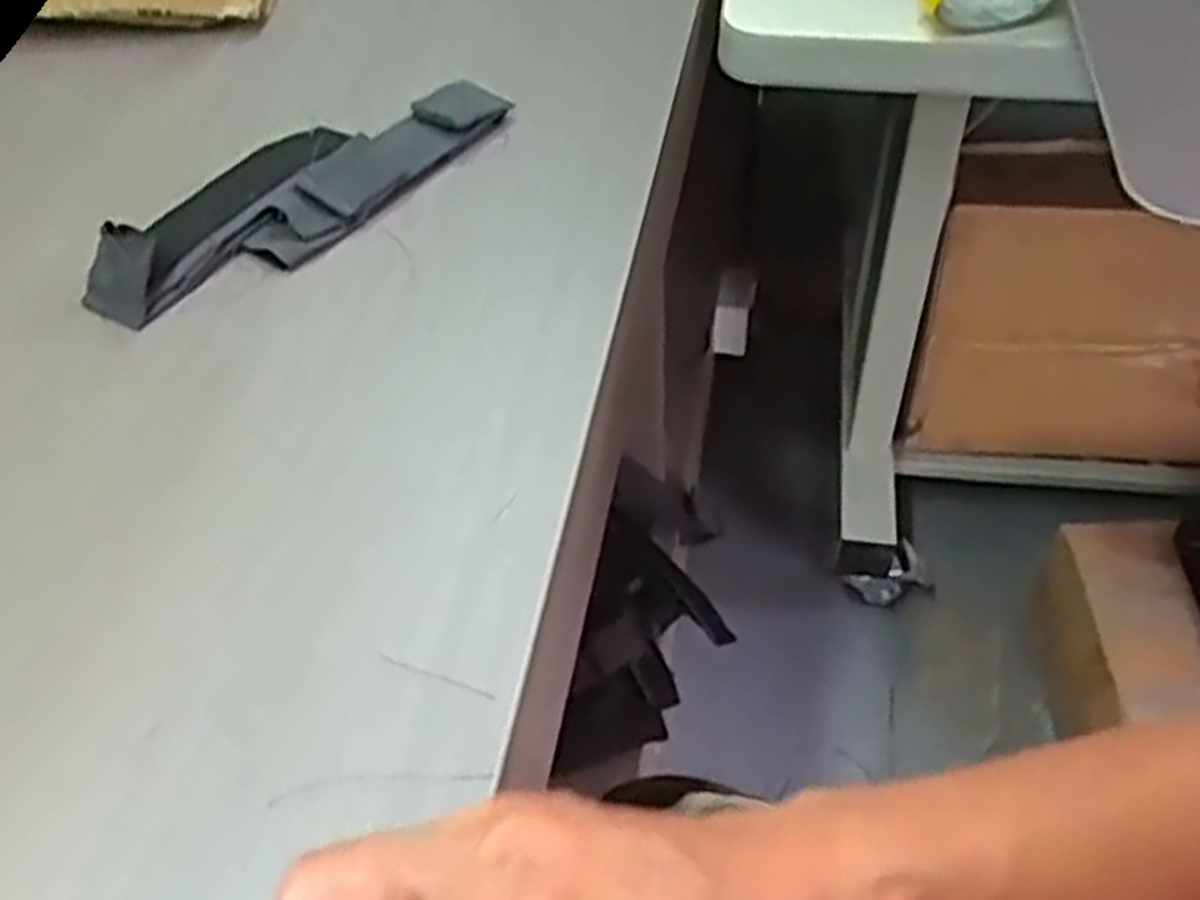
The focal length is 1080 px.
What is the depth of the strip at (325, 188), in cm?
65.8
